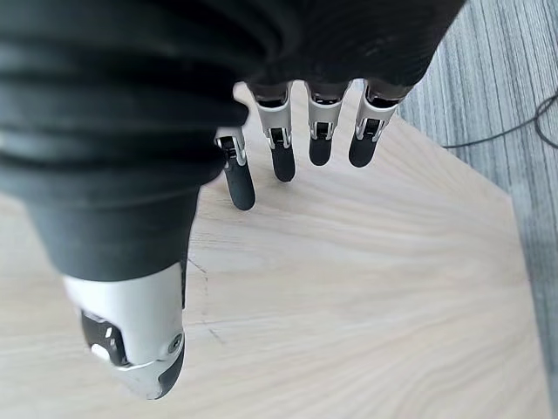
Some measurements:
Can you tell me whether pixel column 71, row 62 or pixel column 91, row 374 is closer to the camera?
pixel column 71, row 62
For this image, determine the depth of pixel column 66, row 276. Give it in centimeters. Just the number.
6.5
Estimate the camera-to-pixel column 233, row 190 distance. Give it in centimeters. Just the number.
18.0
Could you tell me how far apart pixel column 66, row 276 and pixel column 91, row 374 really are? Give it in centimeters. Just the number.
11.2
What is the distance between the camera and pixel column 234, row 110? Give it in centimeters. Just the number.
6.1
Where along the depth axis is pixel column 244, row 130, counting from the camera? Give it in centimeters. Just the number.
21.7
